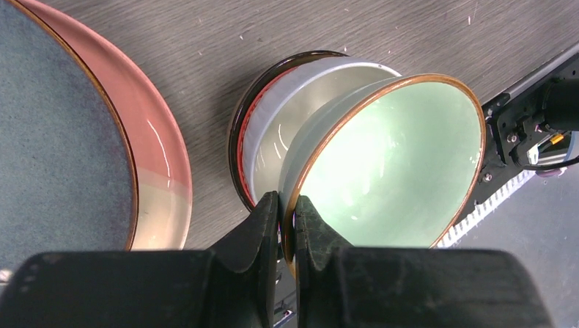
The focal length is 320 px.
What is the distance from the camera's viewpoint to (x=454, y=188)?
0.585ft

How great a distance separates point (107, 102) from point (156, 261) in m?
0.142

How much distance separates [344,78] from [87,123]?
12.8cm

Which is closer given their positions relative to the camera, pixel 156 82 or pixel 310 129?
pixel 310 129

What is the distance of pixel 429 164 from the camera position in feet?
0.590

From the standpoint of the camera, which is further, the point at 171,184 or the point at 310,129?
the point at 171,184

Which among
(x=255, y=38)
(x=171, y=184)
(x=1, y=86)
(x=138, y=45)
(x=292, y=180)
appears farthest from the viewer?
(x=255, y=38)

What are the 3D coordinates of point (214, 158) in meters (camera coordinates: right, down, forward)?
(-0.060, -0.005, 0.254)

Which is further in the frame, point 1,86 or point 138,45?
point 138,45

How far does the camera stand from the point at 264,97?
177 mm

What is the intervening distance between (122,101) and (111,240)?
0.075 m

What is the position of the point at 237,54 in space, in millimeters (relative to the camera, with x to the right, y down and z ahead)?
(-41, -85, 246)

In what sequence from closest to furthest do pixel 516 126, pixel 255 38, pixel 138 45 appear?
pixel 138 45 < pixel 255 38 < pixel 516 126

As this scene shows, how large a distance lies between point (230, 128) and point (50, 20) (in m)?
0.104

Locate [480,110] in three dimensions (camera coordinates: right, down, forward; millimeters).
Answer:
(91, -25, 149)

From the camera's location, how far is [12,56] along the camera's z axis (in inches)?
5.59

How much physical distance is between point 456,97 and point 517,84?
0.324 metres

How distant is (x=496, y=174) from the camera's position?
38.9 centimetres

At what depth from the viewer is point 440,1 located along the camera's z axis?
1.024 ft

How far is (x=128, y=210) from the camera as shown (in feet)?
0.538

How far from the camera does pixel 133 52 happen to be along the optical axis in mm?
219

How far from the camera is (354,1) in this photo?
27.6cm

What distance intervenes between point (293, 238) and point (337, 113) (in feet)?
0.170
